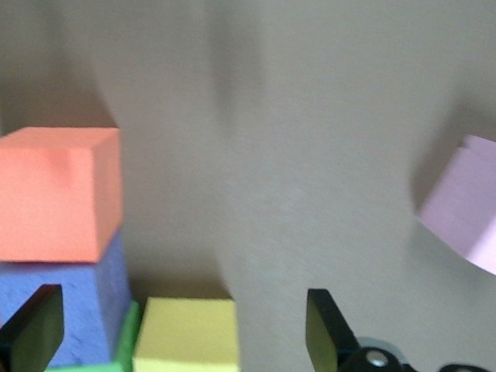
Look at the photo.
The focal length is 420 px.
Input: Splitting the image with a vertical line between the purple block seen at [97, 298] and the yellow cube seen at [185, 361], is the purple block seen at [97, 298] in the right or left part?
Output: left
Input: Which is nearer to bumping into the top border of the picture: the purple block seen at [97, 298] or the yellow cube seen at [185, 361]?
Output: the purple block
Input: If the yellow cube seen at [185, 361] slides left in the image, does the sideways gap between it and the purple block seen at [97, 298] get smaller?
Output: yes
